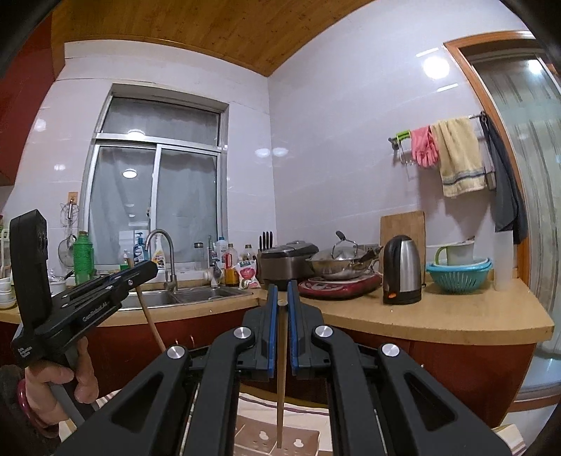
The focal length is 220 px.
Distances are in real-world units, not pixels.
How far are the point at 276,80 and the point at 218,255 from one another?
1877 mm

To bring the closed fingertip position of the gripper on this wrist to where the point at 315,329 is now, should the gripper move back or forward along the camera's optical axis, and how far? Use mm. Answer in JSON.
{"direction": "back", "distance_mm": 49}

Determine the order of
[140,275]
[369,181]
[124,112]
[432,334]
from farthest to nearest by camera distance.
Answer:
1. [124,112]
2. [369,181]
3. [432,334]
4. [140,275]

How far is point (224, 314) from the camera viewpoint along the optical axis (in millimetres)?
883

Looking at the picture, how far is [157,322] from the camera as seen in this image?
0.685 metres

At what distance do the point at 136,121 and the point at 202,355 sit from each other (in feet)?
6.662

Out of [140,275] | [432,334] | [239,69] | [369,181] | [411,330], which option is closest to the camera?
[140,275]

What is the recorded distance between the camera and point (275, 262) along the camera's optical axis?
1099 millimetres

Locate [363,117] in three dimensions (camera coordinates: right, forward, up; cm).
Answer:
(50.9, 113.6, 75.0)

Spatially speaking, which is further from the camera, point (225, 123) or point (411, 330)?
point (225, 123)

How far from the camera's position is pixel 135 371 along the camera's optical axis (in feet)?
1.887

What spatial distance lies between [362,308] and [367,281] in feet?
0.773

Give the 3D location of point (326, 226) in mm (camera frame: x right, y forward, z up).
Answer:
(297, 1405, 65)

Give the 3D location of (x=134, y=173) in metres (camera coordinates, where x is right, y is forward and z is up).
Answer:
(-1.138, 1.316, 0.485)

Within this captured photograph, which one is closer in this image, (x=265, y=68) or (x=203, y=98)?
(x=203, y=98)

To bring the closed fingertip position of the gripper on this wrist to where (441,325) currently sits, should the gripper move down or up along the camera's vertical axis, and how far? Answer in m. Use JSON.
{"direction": "down", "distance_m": 0.183}

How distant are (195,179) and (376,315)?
63.91 inches

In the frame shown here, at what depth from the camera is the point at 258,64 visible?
1751 millimetres

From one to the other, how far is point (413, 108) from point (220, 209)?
1529mm

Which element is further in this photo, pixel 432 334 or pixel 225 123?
pixel 225 123

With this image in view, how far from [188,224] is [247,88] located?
1479 millimetres

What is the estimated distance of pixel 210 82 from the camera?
5.034 feet

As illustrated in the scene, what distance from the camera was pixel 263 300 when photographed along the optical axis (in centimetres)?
95.8

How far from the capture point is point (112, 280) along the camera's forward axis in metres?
0.151

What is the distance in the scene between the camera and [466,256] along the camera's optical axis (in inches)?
23.25

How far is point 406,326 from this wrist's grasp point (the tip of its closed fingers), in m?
0.487

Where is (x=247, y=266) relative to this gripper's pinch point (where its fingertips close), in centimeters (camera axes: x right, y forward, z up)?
(-21.7, 117.4, -14.4)
